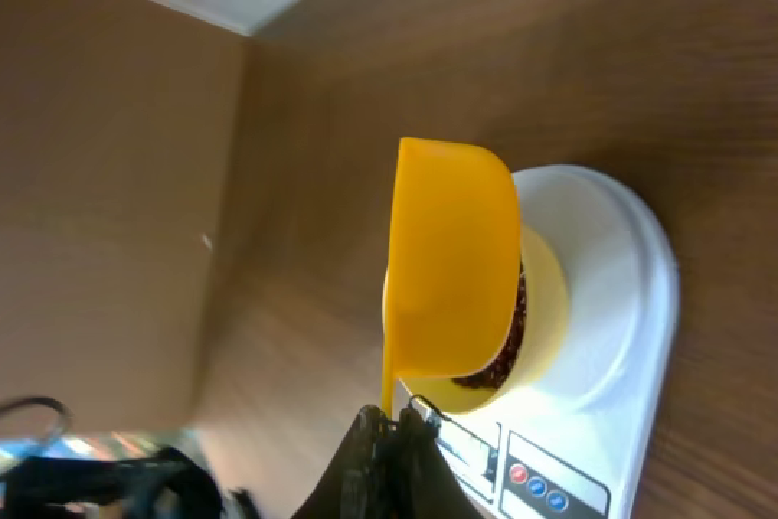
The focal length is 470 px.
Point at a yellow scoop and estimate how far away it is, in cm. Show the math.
Position in the image: (454, 228)
Endpoints: (444, 377), (463, 144)
Apparent size = sqrt((463 - 444)**2 + (377 - 144)**2) = 234 px
True size ~ 5.5 cm
Distance from the camera = focal length * true size / apparent size = 470 * 5.5 / 234 = 11.0 cm
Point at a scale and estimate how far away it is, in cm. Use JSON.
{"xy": [545, 451], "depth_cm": 26.4}
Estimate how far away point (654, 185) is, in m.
0.252
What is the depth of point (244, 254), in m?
0.802
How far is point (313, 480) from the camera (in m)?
0.527
